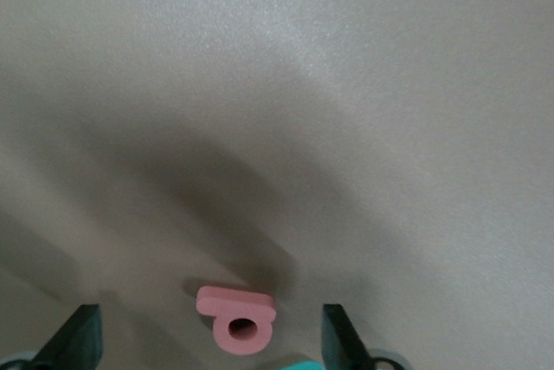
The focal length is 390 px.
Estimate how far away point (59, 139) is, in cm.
14.5
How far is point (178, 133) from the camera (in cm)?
14.5
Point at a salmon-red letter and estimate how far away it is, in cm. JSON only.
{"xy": [235, 317], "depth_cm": 15.6}
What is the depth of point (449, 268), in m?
0.160
